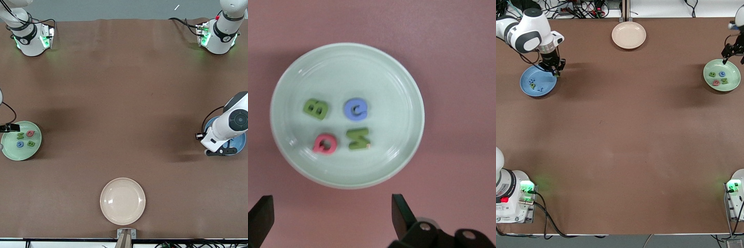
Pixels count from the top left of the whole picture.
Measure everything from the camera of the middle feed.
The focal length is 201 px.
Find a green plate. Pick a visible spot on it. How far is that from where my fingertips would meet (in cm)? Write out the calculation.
Where the fingertips would meet: at (332, 197), depth ≈ 16.4 cm
Green plate: at (407, 93), depth ≈ 25.0 cm
Ahead = object depth - fingertip depth = 25.0 - 16.4 = 8.6 cm
Right of the fingertips ≈ 8.8 cm
Down from the fingertips ≈ -9.9 cm
Distance = √(ahead² + right² + down²) = √(8.6² + 8.8² + (-9.9)²) = 15.8 cm
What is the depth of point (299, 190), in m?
0.334
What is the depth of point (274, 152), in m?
0.312
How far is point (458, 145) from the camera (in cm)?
28.3
